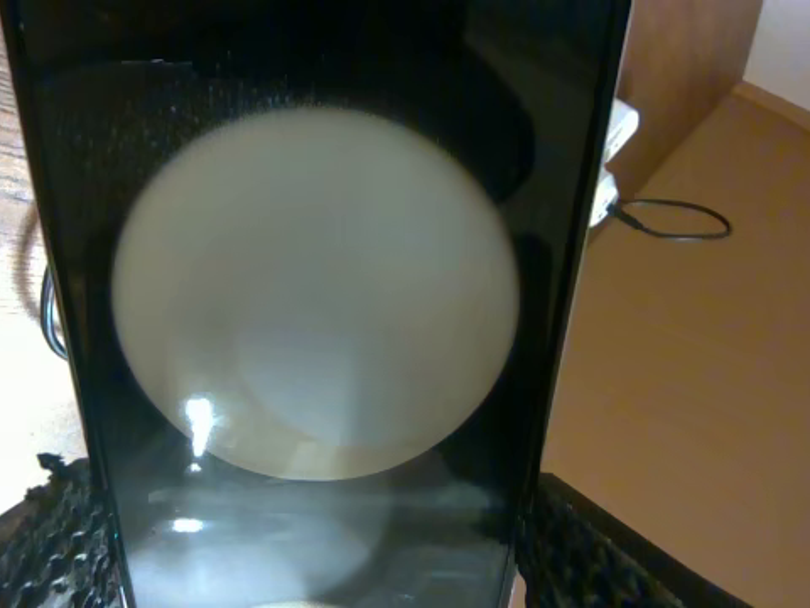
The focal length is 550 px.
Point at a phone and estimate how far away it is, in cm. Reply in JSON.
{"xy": [274, 515], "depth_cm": 9.1}
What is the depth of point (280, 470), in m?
0.087
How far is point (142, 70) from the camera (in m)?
0.067
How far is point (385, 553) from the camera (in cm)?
9.5
